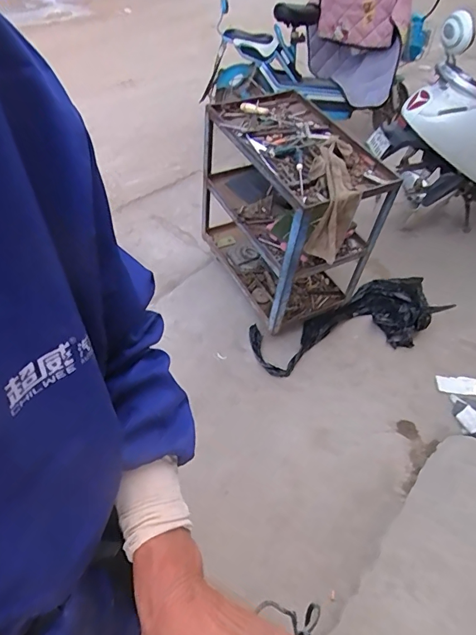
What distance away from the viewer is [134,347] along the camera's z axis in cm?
41.7

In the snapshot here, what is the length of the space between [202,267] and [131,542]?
1923mm

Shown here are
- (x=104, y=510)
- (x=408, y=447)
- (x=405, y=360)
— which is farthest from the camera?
(x=405, y=360)

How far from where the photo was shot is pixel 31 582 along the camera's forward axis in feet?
0.879

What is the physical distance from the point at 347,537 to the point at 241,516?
0.373 metres

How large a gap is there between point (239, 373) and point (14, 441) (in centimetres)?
159.7

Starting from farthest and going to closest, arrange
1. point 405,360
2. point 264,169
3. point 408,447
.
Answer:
point 405,360 > point 408,447 > point 264,169

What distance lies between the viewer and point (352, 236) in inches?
70.78

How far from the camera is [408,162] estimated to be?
244.5cm

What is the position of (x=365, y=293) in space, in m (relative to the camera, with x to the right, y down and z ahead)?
(0.616, -0.117, 2.124)

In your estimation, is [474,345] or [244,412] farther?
[474,345]

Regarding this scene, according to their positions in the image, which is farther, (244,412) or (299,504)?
(244,412)

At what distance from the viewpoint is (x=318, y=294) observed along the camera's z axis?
2.010 m

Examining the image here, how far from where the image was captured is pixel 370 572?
4.567 ft

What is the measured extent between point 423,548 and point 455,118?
182.6cm

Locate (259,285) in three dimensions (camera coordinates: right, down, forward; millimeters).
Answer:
(97, -145, 1997)

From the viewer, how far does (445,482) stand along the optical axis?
1.554 metres

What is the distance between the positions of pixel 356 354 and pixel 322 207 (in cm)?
80.5

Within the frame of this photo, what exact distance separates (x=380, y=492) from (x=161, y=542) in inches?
54.26

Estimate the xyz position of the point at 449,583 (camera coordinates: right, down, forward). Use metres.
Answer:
(0.628, 0.790, 1.308)

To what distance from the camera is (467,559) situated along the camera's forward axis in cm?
133.4

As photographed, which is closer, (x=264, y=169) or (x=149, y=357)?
(x=149, y=357)

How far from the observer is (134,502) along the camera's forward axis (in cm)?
36.8
